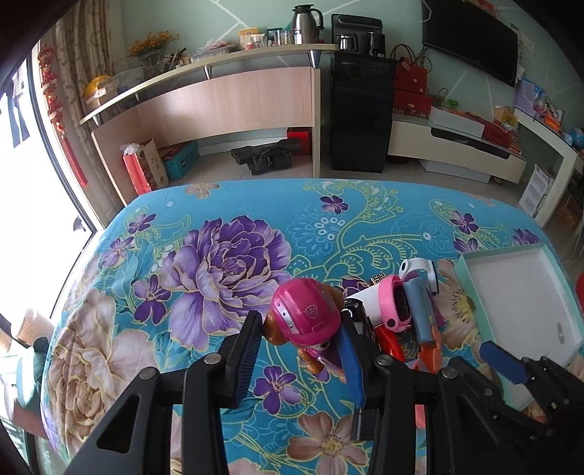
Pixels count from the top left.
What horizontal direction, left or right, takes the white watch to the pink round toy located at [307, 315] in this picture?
left
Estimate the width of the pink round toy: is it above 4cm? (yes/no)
No.
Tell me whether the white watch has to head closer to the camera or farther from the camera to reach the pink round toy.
closer
